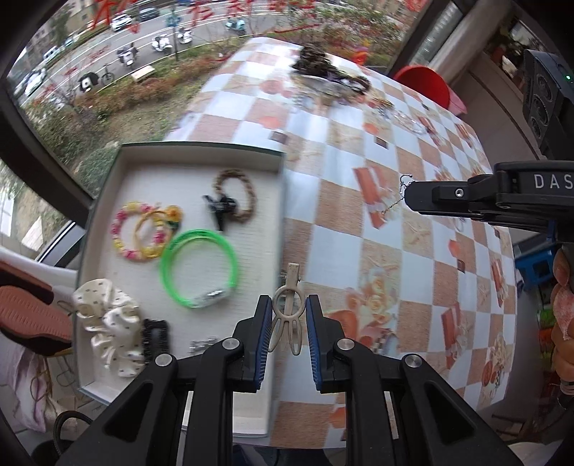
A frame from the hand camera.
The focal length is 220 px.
- Is the tray at (108, 200) more distant from the camera than 30 cm? Yes or no?
- no
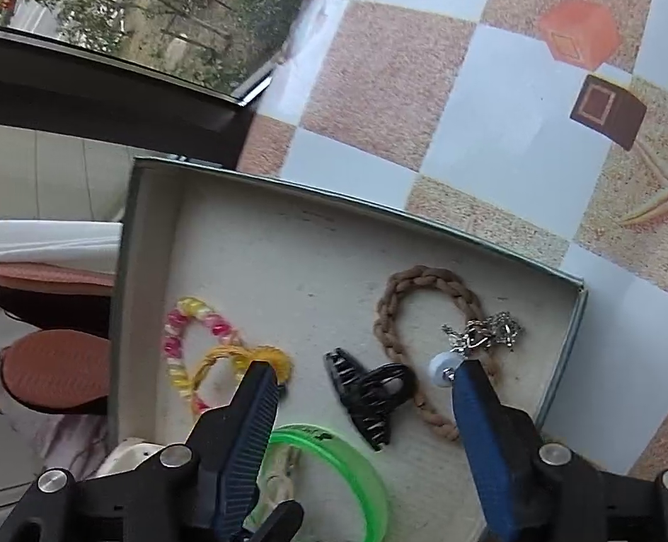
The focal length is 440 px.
- Is the spot at (39, 37) more distant from the camera than 78 cm? Yes or no?
- no
